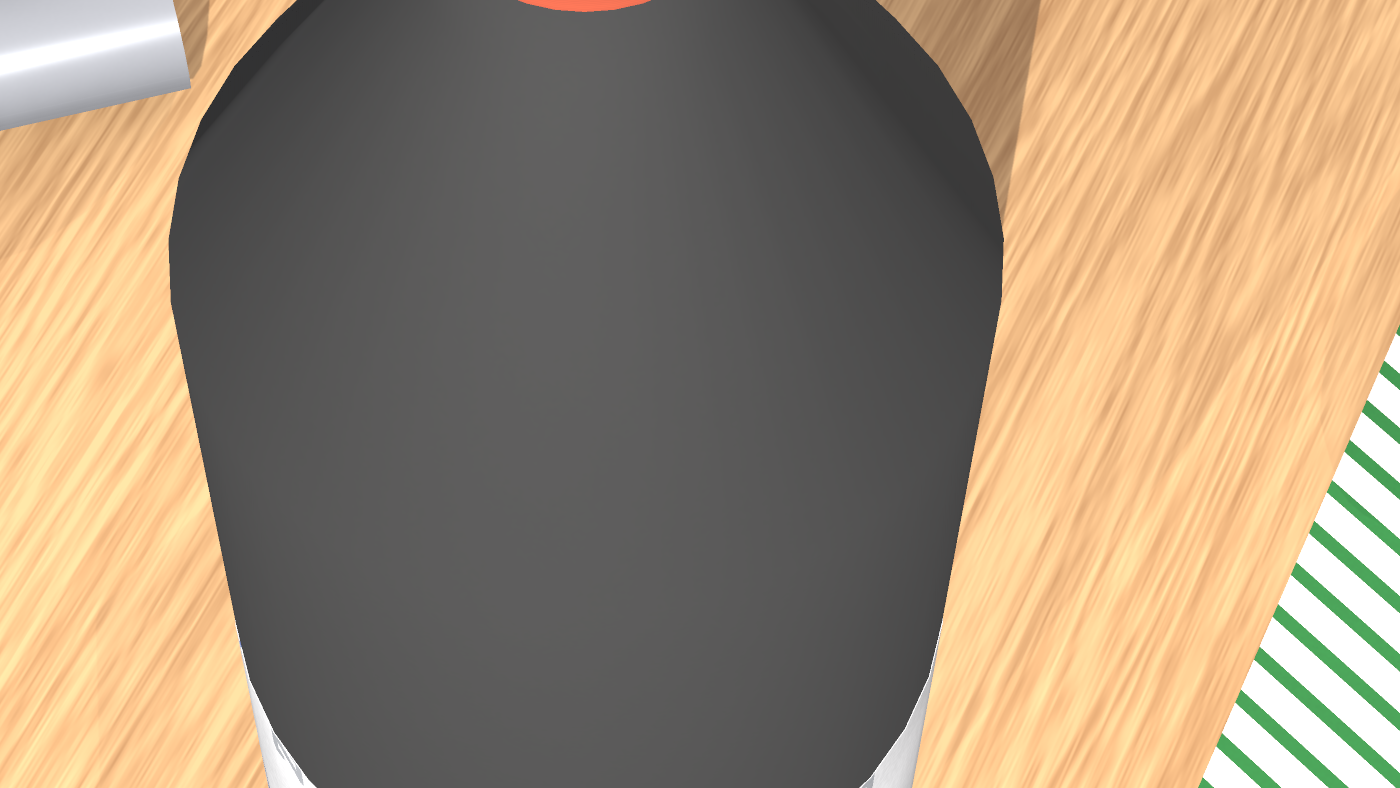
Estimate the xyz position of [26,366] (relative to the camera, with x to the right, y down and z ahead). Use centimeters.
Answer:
(-11.8, -0.5, 64.3)

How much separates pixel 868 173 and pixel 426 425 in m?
0.050

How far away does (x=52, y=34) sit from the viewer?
0.648 meters

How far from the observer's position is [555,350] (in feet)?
1.140

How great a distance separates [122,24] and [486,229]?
1.058 feet

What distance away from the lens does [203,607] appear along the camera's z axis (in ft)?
2.037

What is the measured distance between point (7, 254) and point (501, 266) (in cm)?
32.8

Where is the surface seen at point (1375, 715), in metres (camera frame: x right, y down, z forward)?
(0.114, 0.054, 0.617)

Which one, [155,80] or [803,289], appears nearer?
[803,289]

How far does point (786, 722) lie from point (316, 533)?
0.062 m

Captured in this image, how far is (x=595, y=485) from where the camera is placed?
1.168 ft

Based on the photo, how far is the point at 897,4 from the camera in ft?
2.248

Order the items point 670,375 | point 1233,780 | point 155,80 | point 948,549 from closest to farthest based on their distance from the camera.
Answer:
point 670,375 → point 948,549 → point 1233,780 → point 155,80

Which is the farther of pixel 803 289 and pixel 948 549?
pixel 948 549

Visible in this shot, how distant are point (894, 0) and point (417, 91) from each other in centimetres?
35.5

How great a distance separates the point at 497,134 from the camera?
1.104 ft

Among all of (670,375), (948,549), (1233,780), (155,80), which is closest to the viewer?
(670,375)

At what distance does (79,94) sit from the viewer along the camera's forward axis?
0.654m

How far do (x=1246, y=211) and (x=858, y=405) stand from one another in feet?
1.031

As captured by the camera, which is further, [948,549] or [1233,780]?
[1233,780]

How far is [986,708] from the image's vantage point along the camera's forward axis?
615 millimetres

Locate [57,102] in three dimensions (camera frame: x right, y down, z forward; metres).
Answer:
(-0.115, -0.052, 0.654)

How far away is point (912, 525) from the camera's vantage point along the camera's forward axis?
0.383m
